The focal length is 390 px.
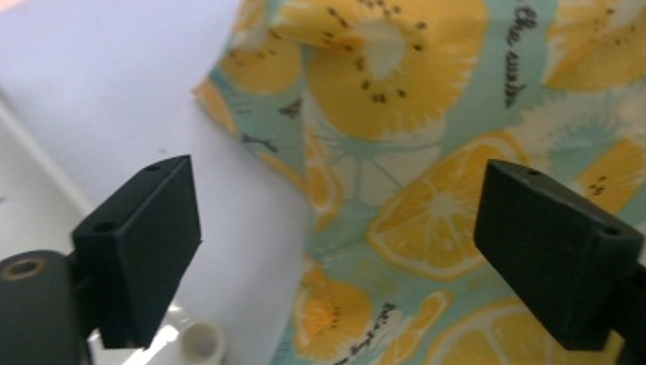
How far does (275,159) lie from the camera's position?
18.6 centimetres

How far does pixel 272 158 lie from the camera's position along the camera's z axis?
18.8cm

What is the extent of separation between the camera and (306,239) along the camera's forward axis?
192mm

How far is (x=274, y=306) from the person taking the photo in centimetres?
17.6

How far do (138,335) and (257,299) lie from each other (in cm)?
10.6

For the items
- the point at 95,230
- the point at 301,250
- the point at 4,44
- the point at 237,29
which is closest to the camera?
the point at 95,230

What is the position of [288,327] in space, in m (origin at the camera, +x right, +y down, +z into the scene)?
(-0.015, 0.063, 0.167)

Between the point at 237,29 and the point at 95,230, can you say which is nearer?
the point at 95,230

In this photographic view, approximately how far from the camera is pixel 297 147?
6.69 inches

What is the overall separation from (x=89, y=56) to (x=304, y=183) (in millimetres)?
144

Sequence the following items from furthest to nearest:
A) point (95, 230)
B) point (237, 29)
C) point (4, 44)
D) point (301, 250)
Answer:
point (4, 44) → point (301, 250) → point (237, 29) → point (95, 230)

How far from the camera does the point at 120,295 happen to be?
0.230 feet

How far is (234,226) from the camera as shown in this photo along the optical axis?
0.189m

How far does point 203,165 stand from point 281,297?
7.8 centimetres

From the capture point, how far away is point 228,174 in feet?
0.657

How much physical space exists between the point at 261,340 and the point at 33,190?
126 millimetres

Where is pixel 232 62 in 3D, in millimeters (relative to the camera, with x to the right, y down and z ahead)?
(-37, -49, 161)

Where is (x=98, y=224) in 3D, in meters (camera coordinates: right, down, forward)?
(-0.041, 0.008, 0.070)

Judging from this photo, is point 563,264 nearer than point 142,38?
Yes

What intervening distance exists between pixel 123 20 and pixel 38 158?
12.2 centimetres

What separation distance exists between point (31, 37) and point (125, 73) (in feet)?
0.189

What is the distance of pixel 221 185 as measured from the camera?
19.7 centimetres

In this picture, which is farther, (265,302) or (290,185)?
(290,185)
